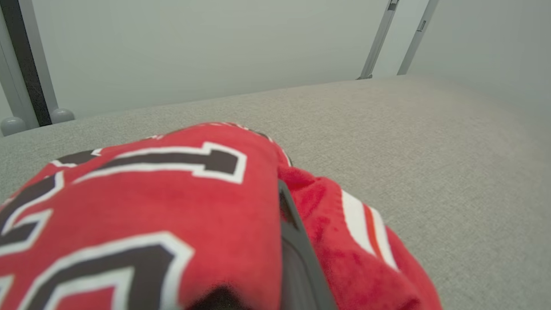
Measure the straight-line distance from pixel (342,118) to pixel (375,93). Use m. 0.167 m.
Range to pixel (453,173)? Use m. 0.329 m.
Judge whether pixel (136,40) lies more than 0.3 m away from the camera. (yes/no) Yes.
